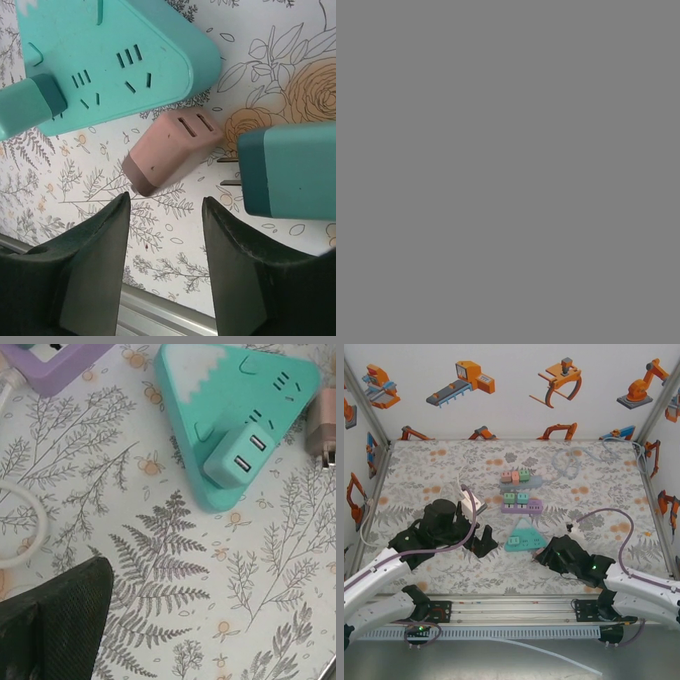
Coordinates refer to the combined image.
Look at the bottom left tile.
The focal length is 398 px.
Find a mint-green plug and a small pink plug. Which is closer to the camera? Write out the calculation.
Mint-green plug: at (243, 455), depth ≈ 25.8 cm
Small pink plug: at (326, 424), depth ≈ 31.7 cm
Depths: 25.8 < 31.7
Answer: mint-green plug
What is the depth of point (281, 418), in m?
0.320
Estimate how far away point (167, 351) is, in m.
0.294
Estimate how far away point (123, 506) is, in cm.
31.7
